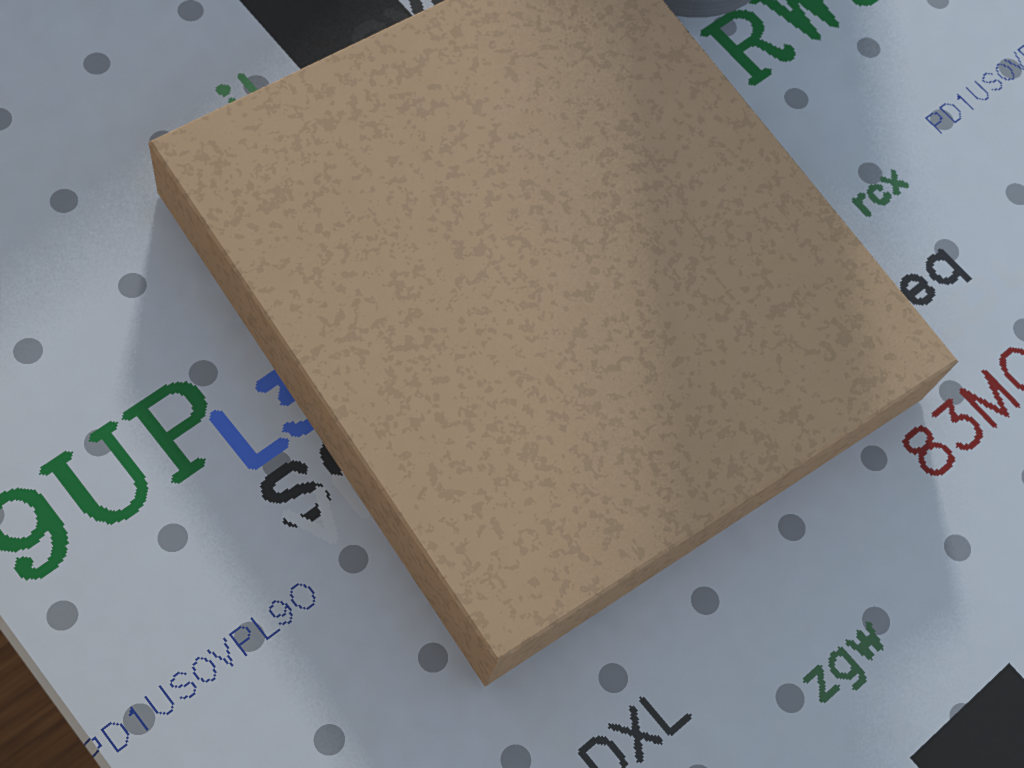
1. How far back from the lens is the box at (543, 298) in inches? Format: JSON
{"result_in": 15.8}
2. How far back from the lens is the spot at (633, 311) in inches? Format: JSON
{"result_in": 15.9}
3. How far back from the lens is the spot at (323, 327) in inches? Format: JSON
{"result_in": 15.4}
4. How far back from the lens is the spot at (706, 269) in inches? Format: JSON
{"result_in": 16.2}
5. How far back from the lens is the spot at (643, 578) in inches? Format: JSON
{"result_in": 15.6}
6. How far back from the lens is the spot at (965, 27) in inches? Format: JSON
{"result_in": 19.4}
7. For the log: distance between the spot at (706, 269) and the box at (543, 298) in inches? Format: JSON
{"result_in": 1.8}
